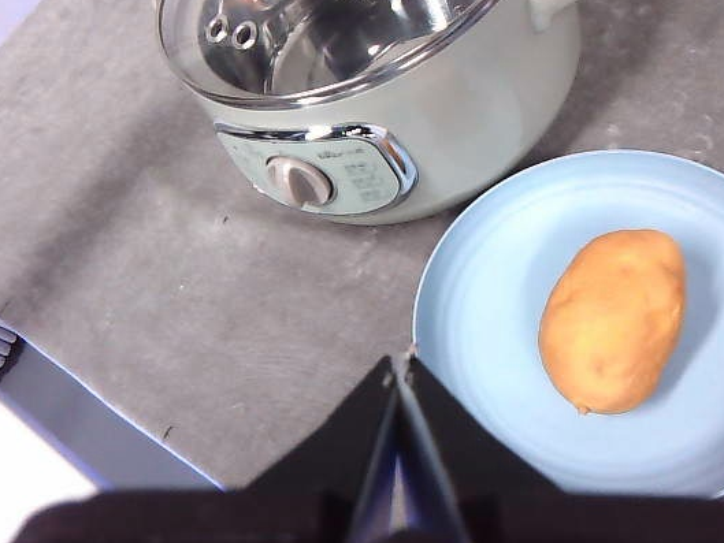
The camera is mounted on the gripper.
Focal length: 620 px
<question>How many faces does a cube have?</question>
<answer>A cube has six faces.</answer>
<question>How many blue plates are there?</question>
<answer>Just one</answer>
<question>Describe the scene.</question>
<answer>A pale electric cooking pot with a silver knob sits on a grey surface. To its right is a light blue plate holding an orange-brown, potato-like item. The dark tips of a gripper reach in from the bottom.</answer>
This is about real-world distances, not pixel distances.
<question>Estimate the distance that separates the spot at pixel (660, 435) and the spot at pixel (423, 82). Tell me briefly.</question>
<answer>About 21.0 cm.</answer>
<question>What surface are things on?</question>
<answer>They are on a mottled grey surface.</answer>
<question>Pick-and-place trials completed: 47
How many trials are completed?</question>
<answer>47 trials</answer>
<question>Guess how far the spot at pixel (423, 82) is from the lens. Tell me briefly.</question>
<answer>Maybe 30.4 cm.</answer>
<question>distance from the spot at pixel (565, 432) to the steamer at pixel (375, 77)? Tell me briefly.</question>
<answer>About 20.4 cm apart.</answer>
